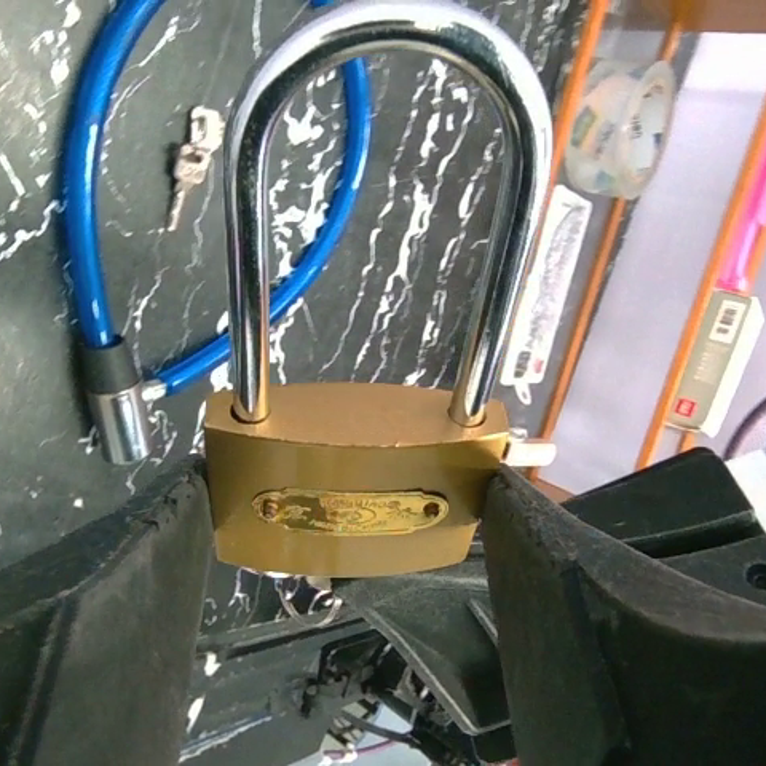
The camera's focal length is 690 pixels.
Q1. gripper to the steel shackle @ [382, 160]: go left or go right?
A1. Right

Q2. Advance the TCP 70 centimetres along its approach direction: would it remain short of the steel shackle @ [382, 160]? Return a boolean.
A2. False

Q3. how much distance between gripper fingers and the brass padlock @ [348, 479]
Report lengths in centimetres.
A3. 2 centimetres

